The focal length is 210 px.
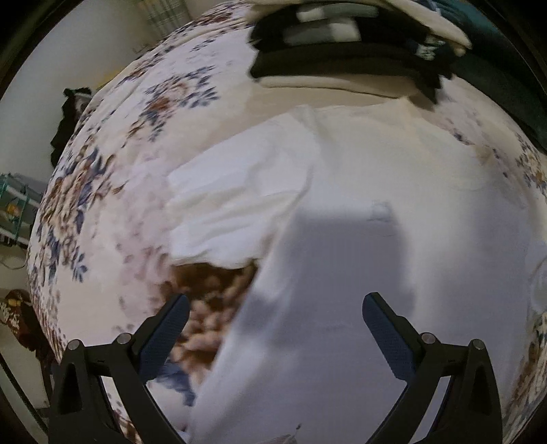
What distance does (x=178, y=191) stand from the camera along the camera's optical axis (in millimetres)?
234

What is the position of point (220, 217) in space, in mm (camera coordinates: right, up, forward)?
(-56, 15, 211)

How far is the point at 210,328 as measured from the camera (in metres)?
0.187

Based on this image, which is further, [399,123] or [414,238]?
[399,123]

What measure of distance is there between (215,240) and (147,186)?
0.468 feet

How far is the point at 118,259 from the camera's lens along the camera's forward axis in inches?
8.57

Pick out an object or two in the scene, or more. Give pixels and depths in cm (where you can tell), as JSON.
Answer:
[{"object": "white T-shirt", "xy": [359, 191], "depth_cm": 20.5}, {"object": "dark bag", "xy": [17, 314]}, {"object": "flower-patterned bedsheet", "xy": [103, 178], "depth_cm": 26.7}]

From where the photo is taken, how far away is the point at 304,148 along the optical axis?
231 mm

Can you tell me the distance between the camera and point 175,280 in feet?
0.669

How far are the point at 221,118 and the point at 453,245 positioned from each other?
34.8 centimetres

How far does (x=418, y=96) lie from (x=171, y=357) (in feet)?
1.651

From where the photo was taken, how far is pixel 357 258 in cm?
18.5

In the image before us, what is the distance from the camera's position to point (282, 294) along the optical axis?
0.591ft

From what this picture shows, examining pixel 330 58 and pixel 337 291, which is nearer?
pixel 337 291

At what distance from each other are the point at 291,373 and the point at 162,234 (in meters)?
0.203

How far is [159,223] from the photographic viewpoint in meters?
0.225

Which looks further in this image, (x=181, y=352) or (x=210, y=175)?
(x=210, y=175)

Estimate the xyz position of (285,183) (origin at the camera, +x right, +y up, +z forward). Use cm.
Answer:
(1.2, 5.1, 21.8)
